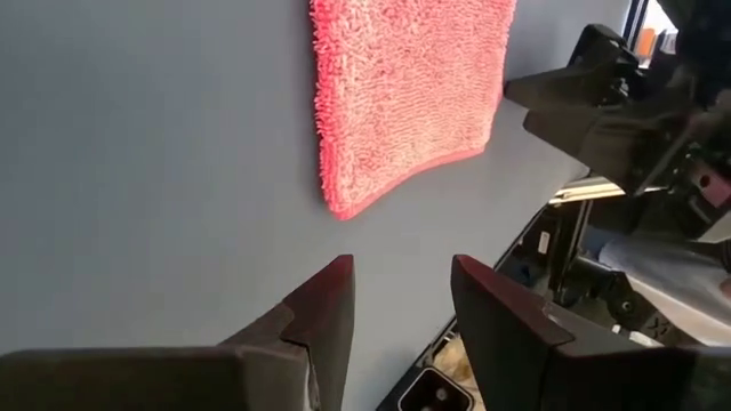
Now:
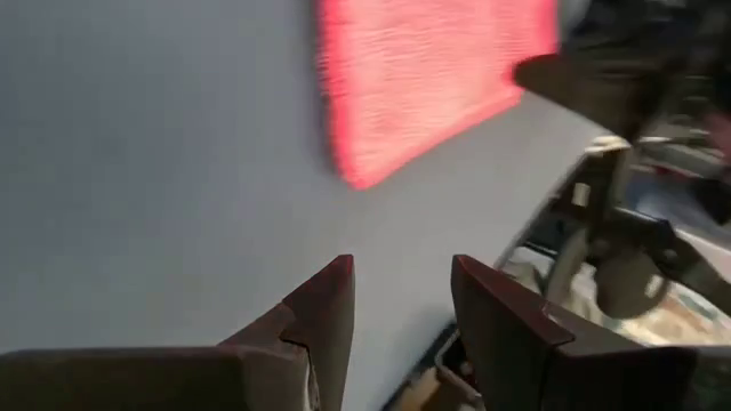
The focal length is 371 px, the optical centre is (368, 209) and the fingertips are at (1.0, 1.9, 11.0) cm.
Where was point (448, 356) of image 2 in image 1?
[407, 403]
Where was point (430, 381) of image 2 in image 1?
out of view
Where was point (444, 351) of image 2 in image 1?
[404, 396]
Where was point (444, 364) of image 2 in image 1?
[404, 409]
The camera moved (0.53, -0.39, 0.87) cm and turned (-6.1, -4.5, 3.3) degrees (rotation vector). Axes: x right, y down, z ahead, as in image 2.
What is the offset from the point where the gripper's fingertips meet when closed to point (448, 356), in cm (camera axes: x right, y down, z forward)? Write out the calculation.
Match in image 1: (407, 403)
Lens distortion: small
Corrected for the turn = (407, 403) rotated by (6.1, 4.5, -3.3) degrees = (444, 354)
Parallax in x = 444 - 448 = -4 px, too small to triangulate
Estimated depth ≈ 28.0 cm
Right of the camera = (x - centre x) × depth / focal length = (448 - 368) × 28.0 / 371 = 6.0 cm
Down from the camera = (y - centre y) × depth / focal length = (356 - 209) × 28.0 / 371 = 11.1 cm
From the fingertips = (right, down, depth) - fingertips = (6.0, 11.1, 28.0) - (1.0, 1.9, 11.0) = (5.0, 9.2, 17.0) cm
Is that point where the fingertips would close? no
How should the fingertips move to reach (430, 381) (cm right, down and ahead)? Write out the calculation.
Match in image 1: out of view, so can't triangulate
Estimated depth ≈ 27.9 cm
Right of the camera = (x - centre x) × depth / focal length = (430 - 368) × 27.9 / 371 = 4.7 cm
Down from the camera = (y - centre y) × depth / focal length = (381 - 209) × 27.9 / 371 = 12.9 cm
From the fingertips = (right, down, depth) - fingertips = (4.7, 12.9, 27.9) - (1.0, 1.9, 11.0) = (3.7, 11.0, 16.9) cm
Is that point where the fingertips would close? no
